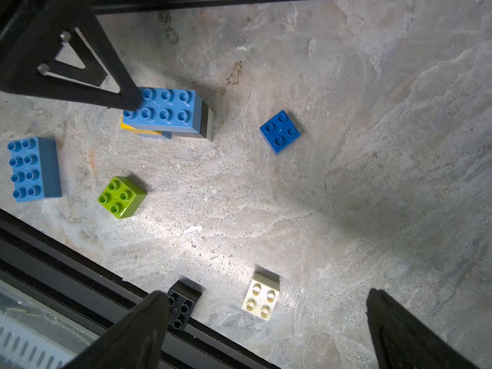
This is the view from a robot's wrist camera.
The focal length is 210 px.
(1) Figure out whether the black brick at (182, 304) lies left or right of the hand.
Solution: Left!
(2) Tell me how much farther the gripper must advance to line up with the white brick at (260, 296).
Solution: Looks like 8.5 cm.
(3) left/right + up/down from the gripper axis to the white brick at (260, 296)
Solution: Go 0.5 cm left and 11.2 cm down.
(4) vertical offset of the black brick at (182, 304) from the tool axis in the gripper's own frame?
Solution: Move the gripper 11.6 cm down.
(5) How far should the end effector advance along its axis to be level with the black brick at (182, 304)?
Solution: Still 7.8 cm.
